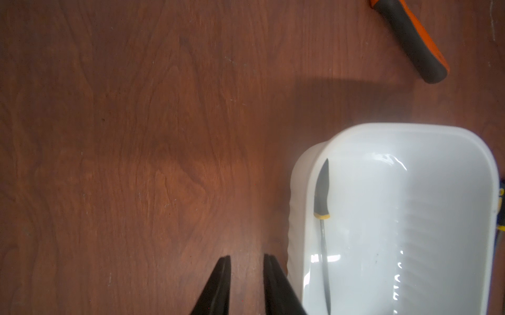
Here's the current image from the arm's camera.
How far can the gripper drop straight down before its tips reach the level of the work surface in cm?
8.8 cm.
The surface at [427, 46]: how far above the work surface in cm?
1.7 cm.
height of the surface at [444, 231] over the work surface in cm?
2.5 cm.
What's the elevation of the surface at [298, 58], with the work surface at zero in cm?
0.0 cm.
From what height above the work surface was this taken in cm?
18.0 cm.
